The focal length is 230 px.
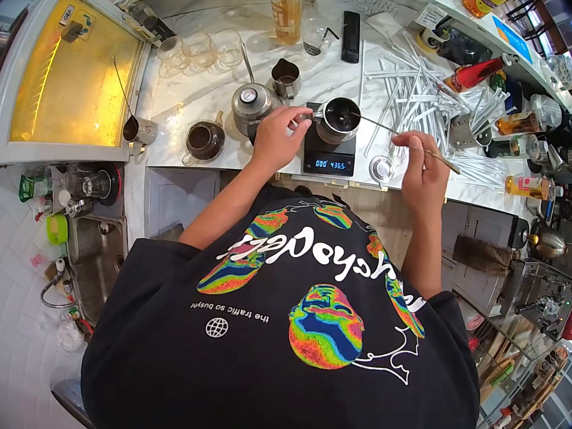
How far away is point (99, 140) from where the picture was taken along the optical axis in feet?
1.470

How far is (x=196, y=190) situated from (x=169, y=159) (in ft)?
1.324

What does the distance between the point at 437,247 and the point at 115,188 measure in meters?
0.846

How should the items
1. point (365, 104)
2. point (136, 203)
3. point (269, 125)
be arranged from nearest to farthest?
point (269, 125)
point (365, 104)
point (136, 203)

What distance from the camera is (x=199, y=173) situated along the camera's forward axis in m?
0.994

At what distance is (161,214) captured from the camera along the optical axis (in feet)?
2.405

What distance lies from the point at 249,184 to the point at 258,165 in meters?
0.038

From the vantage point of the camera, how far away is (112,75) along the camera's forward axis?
0.402 metres

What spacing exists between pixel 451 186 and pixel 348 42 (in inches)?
20.50

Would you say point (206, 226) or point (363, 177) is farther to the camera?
point (363, 177)

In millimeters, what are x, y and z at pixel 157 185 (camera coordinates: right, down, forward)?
(-423, -98, 675)

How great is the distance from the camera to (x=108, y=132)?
18.09 inches

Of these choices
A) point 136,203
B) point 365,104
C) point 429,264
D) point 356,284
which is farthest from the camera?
point 136,203

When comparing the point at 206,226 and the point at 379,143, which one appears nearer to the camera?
the point at 206,226

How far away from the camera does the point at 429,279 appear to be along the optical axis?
1.026ft

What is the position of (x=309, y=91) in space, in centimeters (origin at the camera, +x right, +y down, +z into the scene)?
(6.3, -32.9, 55.7)

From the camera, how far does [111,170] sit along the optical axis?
0.563 metres

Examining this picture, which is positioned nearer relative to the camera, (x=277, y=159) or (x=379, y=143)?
(x=277, y=159)

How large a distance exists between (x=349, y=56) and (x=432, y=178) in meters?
0.473

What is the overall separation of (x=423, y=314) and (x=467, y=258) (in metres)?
0.962

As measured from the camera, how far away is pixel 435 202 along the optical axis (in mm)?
274

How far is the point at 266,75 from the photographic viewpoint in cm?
54.3

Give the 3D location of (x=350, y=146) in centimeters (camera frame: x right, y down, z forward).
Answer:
(16.1, -17.0, 54.7)
